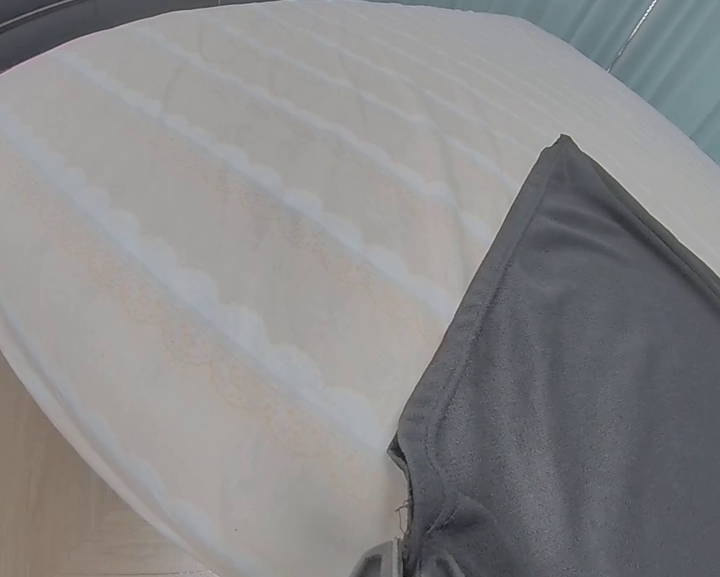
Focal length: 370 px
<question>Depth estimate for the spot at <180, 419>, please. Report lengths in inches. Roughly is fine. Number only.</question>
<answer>5</answer>
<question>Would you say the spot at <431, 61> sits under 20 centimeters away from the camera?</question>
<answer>Nope.</answer>
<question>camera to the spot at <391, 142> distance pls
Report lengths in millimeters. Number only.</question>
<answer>272</answer>
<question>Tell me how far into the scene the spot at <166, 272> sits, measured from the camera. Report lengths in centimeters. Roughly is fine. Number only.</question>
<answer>16</answer>
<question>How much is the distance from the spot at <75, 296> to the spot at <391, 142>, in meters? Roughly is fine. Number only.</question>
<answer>0.22</answer>
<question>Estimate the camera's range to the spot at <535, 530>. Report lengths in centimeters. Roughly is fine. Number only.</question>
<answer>12</answer>
